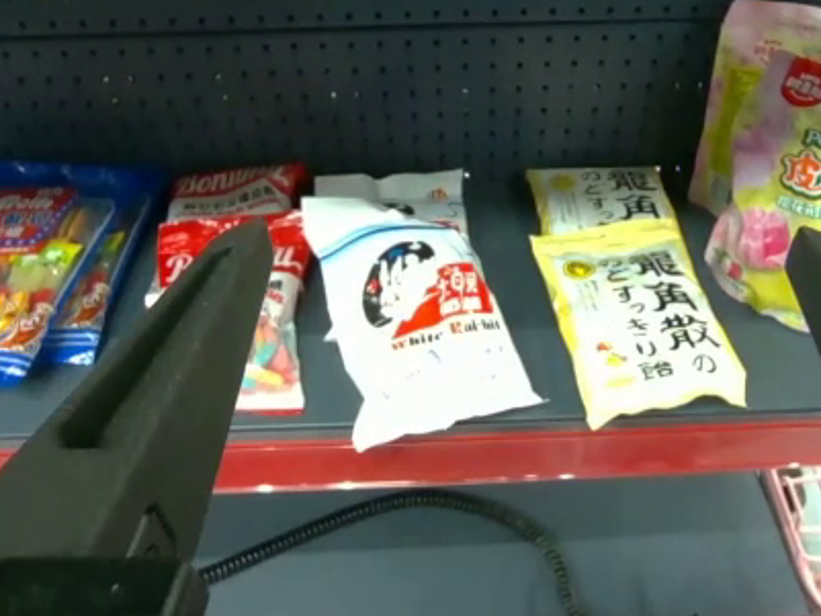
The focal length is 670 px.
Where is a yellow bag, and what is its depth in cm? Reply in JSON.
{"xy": [656, 359], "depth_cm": 47.8}
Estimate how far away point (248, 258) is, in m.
0.12
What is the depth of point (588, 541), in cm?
77.0
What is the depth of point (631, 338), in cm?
49.3
